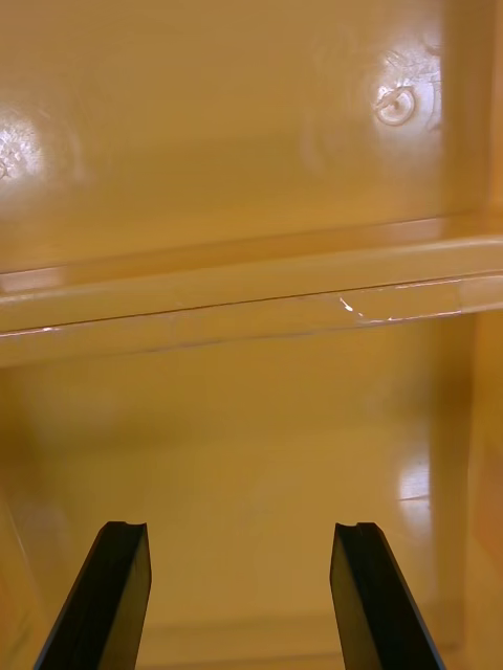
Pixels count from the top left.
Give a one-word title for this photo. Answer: Emptiness
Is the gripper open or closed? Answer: The gripper is open.
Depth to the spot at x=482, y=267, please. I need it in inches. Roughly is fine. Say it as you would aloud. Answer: Six inches
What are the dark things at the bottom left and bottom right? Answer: They are the two fingers of the gripper.
